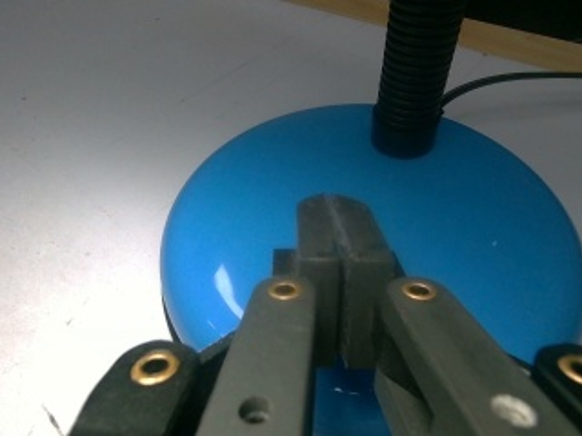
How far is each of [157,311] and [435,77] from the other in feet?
0.400

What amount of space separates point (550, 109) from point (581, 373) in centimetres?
19.7

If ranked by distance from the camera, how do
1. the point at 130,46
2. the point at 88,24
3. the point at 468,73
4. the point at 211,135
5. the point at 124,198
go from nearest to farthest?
the point at 124,198
the point at 211,135
the point at 468,73
the point at 130,46
the point at 88,24

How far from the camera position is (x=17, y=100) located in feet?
0.778

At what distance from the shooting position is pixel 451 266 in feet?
0.370

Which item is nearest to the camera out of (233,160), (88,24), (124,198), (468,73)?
(233,160)

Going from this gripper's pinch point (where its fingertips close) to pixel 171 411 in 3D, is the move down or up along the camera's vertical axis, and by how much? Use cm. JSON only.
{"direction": "down", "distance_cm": 1.8}

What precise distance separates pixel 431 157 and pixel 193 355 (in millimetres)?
118

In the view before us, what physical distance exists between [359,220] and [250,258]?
0.040m

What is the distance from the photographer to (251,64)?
0.845ft

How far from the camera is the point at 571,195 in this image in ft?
0.540

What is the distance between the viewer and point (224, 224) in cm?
12.9

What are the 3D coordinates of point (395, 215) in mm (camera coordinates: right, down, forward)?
(34, -1, 127)

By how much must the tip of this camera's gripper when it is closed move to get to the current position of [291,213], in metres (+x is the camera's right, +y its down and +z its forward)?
(-0.010, -0.008, 0.017)

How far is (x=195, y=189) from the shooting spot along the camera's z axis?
142 mm

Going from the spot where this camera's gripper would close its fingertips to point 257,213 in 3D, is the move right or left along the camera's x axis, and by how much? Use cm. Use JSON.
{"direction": "left", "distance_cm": 2.2}

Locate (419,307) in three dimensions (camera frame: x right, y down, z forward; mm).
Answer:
(21, 15, 66)

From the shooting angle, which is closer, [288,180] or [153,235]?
[288,180]

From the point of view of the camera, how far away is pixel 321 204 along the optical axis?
0.345 ft

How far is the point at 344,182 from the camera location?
139mm

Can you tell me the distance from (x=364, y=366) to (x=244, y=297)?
45 mm

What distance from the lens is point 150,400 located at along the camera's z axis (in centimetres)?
5.1

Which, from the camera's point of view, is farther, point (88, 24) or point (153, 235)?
point (88, 24)

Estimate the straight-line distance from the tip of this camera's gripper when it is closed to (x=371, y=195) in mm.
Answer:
31

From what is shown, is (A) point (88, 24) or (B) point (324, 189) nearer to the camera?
(B) point (324, 189)

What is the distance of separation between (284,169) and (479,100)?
0.447 feet

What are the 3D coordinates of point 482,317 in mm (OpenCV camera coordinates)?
(50, 26, 102)
